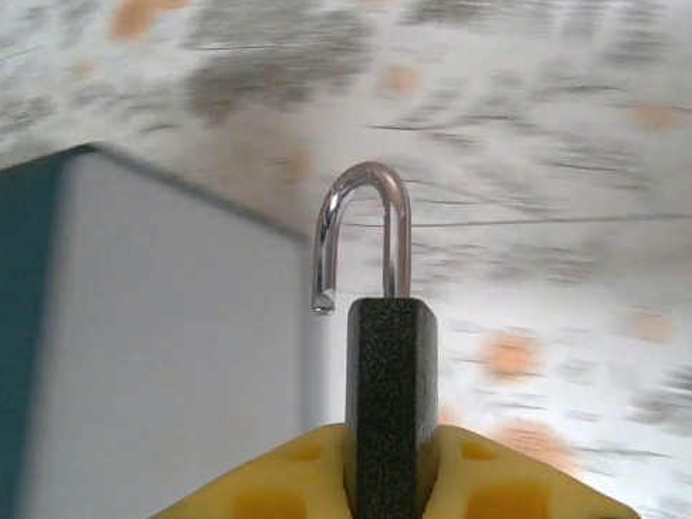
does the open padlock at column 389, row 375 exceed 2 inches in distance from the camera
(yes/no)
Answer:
Yes
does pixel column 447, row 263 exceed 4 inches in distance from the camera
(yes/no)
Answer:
Yes
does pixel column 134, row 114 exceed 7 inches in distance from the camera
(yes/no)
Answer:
Yes
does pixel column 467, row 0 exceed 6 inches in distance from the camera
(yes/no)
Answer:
Yes
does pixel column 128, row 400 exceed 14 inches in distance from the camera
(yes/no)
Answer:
No
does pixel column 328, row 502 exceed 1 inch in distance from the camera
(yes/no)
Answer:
Yes
